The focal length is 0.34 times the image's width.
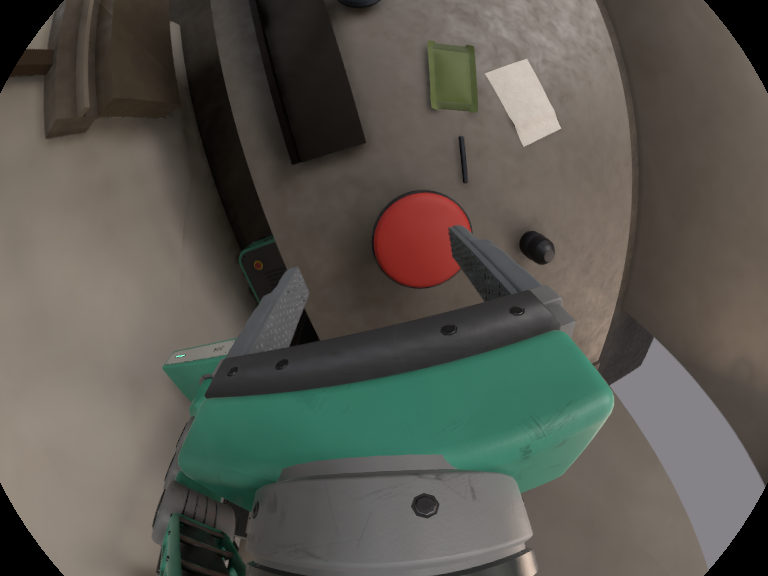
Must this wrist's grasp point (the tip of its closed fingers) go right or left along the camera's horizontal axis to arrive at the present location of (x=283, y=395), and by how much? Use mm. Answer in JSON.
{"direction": "left", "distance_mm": 20}

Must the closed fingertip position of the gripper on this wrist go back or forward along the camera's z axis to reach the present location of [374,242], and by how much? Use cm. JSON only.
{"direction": "forward", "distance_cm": 31.3}

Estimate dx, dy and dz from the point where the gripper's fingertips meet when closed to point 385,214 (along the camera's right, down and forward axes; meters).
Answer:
(0.009, -0.118, 0.286)

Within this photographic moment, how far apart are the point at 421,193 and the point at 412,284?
18.7cm

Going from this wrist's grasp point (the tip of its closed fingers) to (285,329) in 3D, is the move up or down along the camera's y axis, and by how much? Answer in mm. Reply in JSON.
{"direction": "down", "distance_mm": 43}

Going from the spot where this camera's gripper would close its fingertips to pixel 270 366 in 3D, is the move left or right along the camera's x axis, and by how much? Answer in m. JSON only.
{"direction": "left", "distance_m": 0.029}

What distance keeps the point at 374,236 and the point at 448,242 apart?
0.146 metres

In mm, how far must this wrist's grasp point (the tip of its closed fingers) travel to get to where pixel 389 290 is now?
477

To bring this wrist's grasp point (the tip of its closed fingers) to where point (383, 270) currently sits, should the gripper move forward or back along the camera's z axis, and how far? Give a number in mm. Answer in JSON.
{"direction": "forward", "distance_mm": 346}

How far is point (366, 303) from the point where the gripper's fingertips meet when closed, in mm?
496

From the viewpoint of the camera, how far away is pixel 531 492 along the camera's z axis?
1.966ft

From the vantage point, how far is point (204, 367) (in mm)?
512

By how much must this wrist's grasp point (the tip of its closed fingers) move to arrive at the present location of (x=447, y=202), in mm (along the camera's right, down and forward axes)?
(126, -142, 276)

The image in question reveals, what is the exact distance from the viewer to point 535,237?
0.557 metres

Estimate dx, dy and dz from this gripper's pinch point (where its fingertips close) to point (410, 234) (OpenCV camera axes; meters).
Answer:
(0.057, -0.082, 0.300)

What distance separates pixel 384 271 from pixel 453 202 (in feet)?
0.641

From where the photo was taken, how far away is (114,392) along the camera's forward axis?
416 mm

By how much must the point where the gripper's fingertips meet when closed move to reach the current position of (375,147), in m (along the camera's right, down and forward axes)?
(-0.012, -0.279, 0.311)

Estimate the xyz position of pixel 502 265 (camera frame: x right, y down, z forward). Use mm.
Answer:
(54, -10, 110)

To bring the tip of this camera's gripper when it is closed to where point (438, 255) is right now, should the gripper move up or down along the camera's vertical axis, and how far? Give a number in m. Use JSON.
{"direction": "up", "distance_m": 0.046}
